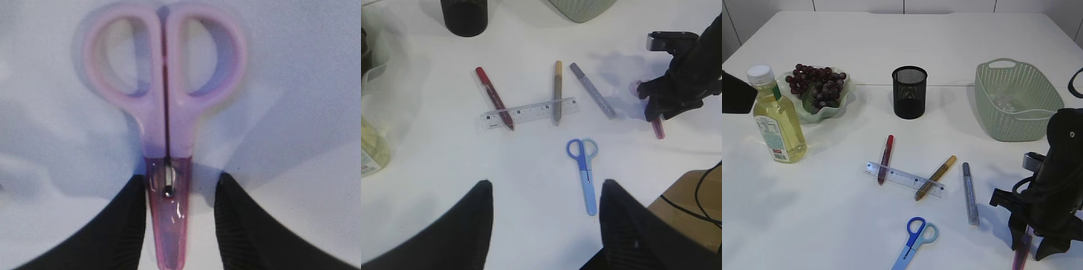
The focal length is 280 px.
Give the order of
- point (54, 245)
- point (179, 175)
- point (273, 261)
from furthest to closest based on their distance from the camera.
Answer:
point (54, 245) > point (179, 175) > point (273, 261)

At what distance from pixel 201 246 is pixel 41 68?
0.347 ft

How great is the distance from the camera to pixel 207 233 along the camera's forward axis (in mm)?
132

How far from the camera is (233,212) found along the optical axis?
0.089 metres

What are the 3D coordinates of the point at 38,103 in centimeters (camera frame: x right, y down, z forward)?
(-5.2, -0.8, 10.2)

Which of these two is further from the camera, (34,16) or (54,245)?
(54,245)

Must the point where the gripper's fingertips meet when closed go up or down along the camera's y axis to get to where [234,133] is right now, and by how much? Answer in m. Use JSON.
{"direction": "up", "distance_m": 0.022}

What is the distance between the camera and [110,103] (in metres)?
0.101

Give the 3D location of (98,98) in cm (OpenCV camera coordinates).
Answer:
(-3.0, -0.9, 10.1)

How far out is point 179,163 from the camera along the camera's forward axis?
108mm

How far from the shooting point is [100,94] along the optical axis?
9.9cm

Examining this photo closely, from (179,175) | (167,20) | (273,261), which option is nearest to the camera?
(273,261)

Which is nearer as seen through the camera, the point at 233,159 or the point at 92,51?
the point at 92,51

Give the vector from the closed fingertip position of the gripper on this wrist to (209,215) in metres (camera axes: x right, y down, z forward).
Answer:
(0.014, 0.016, 0.006)

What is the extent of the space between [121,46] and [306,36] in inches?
2.39

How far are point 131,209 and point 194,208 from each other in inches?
1.75

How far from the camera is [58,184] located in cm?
11.8

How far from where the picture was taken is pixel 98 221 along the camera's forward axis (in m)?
0.081

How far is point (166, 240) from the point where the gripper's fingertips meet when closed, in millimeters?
27

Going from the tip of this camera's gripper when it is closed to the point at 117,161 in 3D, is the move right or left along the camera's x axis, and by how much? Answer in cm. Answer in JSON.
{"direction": "left", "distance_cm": 2.5}

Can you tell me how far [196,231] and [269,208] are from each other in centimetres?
3.5

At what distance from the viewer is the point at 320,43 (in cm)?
9.3

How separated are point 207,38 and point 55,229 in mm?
110

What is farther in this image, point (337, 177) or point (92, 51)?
point (337, 177)

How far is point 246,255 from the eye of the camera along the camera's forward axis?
2.90 inches

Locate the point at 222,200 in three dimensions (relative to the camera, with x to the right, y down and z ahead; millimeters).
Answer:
(15, 28, 102)

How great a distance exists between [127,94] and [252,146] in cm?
5.3
